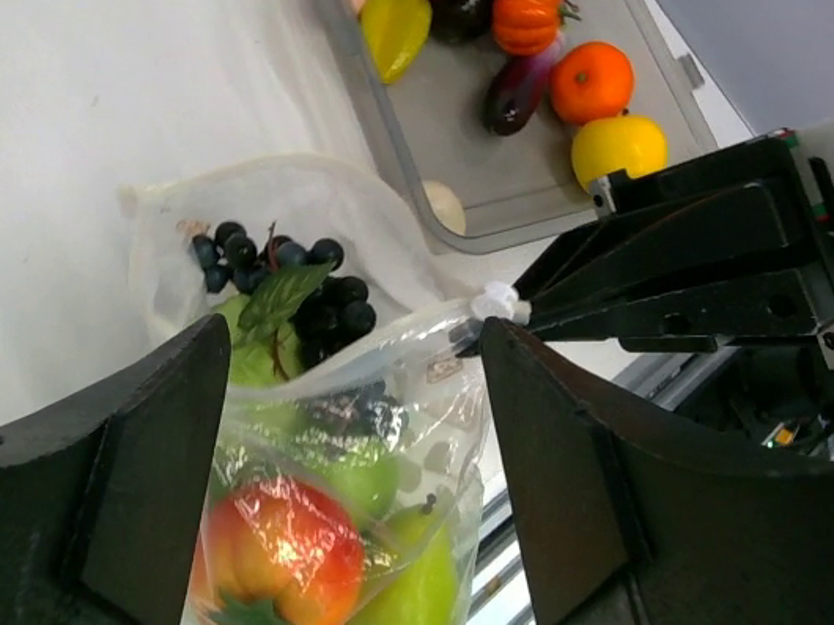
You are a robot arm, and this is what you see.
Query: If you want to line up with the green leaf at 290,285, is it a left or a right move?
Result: Left.
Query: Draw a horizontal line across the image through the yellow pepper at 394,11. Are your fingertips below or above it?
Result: Below.
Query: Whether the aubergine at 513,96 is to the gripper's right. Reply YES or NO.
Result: YES.
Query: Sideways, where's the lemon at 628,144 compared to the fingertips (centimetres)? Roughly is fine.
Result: Right: 22 centimetres.
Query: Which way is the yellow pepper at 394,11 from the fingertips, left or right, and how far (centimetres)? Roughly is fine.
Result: Right: 2 centimetres.
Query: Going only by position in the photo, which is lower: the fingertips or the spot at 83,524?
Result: The spot at 83,524.
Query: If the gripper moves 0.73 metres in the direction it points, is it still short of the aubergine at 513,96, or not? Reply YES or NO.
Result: NO.
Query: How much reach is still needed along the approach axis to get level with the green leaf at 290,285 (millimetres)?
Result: 96 millimetres.
